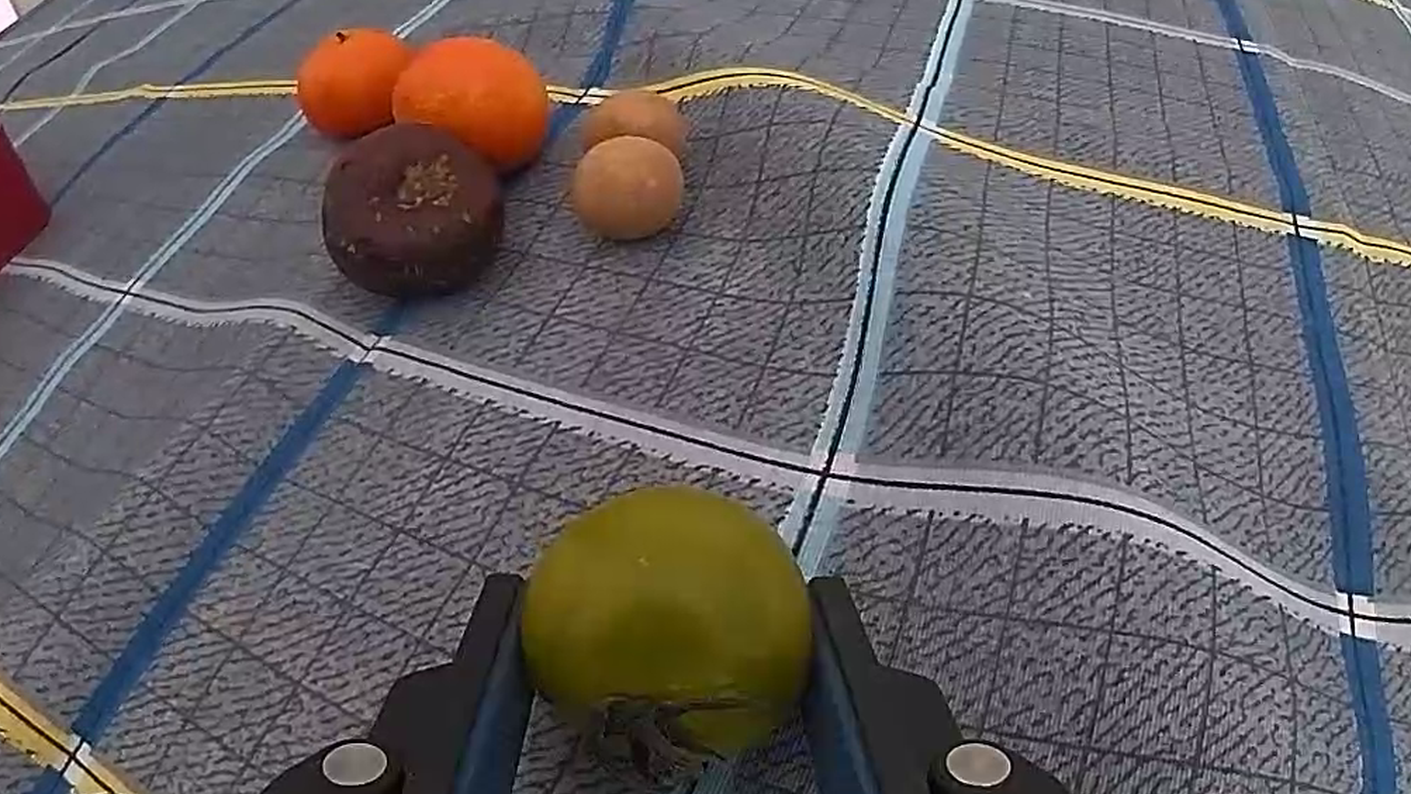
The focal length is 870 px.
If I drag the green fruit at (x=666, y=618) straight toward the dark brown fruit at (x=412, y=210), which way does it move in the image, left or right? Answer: left
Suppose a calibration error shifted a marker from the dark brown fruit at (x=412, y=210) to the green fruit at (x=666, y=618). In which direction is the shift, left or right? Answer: right
